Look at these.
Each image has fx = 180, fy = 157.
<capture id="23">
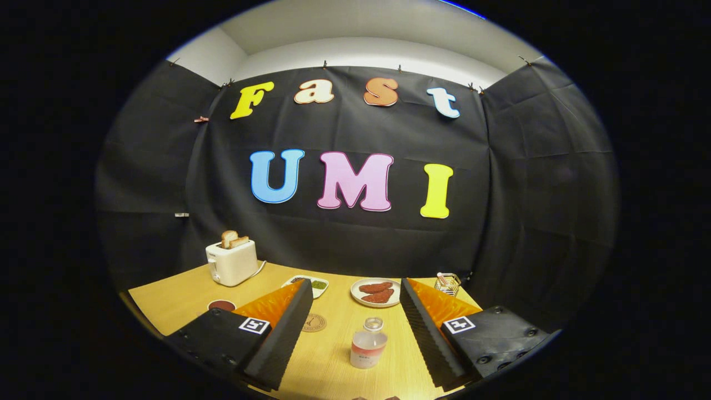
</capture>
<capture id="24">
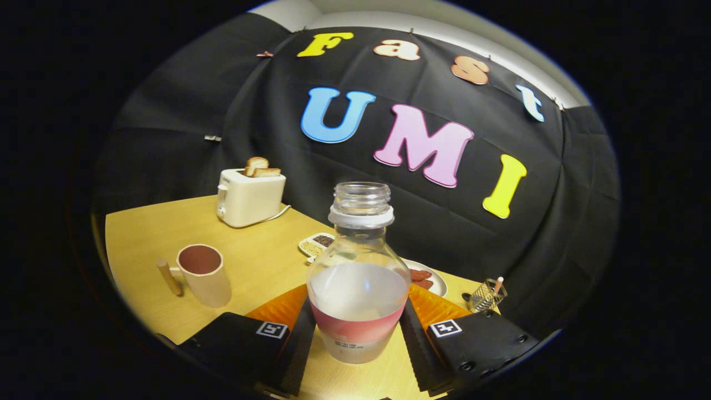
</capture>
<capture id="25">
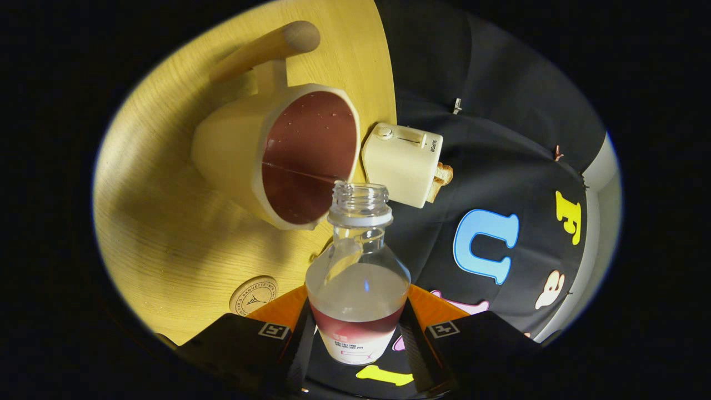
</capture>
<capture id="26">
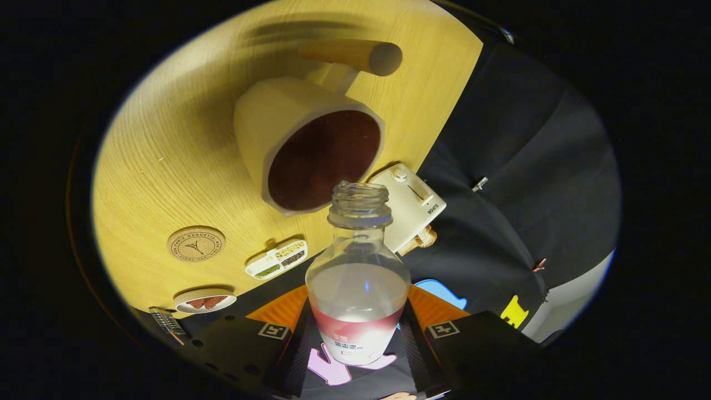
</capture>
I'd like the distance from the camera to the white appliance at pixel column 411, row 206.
approximately 34.4 cm
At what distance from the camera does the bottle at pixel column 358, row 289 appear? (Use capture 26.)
approximately 8.5 cm
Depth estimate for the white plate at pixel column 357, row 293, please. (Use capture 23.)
approximately 55.6 cm
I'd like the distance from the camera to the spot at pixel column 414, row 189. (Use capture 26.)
approximately 36.8 cm
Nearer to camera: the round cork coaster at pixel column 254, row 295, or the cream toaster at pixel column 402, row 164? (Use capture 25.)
the round cork coaster
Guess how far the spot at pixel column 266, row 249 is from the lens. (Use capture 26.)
approximately 33.9 cm
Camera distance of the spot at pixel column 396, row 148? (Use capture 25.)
approximately 33.1 cm
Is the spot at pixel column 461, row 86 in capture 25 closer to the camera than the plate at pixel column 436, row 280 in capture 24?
no
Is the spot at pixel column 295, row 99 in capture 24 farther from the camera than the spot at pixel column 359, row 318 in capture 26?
yes
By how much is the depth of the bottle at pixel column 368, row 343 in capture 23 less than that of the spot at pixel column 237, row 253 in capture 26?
5.8 cm
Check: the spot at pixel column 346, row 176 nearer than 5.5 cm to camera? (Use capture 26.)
no
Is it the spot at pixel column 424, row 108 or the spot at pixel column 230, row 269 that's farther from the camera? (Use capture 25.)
the spot at pixel column 424, row 108
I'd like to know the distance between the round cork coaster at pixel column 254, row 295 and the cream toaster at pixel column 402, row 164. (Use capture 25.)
approximately 35.8 cm
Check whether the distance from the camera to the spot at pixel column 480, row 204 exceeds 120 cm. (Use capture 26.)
no
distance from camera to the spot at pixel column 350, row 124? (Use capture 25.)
approximately 9.0 cm
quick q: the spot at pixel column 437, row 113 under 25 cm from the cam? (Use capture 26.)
no
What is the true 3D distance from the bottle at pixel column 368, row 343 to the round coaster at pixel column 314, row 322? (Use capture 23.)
approximately 23.5 cm
